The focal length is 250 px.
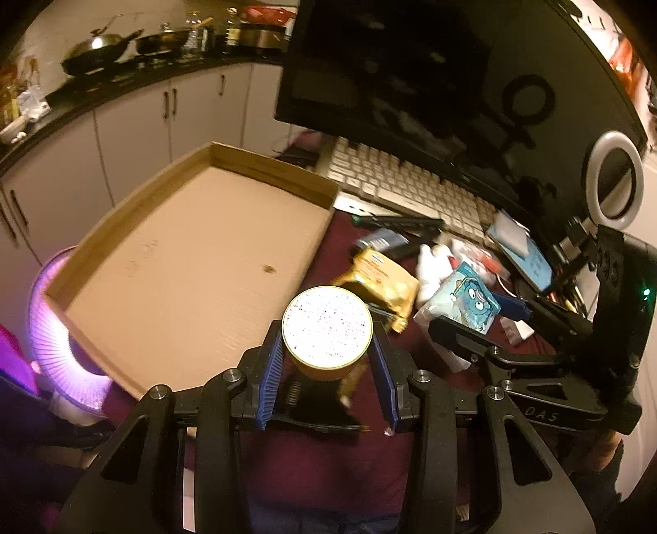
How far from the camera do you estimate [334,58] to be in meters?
0.276

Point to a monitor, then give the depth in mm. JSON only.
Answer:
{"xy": [431, 82], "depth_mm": 279}

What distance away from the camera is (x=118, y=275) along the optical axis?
0.183 m

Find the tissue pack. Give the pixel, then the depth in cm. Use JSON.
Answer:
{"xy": [468, 302], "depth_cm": 16.6}

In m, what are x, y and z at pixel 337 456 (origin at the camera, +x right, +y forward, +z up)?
(0.009, 0.152, -0.141)

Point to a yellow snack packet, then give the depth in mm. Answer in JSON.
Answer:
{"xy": [380, 281], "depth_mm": 237}

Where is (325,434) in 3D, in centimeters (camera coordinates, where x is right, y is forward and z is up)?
(-0.1, 16.2, -12.5)

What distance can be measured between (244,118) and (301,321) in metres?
1.764

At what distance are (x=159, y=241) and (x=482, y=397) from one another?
0.283m

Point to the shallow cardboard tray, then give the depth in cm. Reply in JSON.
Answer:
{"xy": [185, 263], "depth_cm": 21.6}

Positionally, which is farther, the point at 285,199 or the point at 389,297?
the point at 285,199

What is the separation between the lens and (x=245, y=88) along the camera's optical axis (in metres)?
1.229

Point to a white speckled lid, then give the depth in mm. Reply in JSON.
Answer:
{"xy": [327, 327], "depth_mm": 107}

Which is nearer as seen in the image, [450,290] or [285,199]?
[450,290]

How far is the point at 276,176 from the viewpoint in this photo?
0.317m

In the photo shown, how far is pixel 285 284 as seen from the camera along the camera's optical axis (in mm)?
234

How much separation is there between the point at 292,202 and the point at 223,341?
20.0 cm

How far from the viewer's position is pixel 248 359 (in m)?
0.089

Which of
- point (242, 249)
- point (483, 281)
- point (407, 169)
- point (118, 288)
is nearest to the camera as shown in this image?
point (118, 288)

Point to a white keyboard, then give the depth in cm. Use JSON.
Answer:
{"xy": [411, 185], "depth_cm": 37.6}

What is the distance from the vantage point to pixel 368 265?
0.803 feet

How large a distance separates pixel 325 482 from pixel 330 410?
0.198 feet

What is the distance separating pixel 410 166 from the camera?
39.7 centimetres
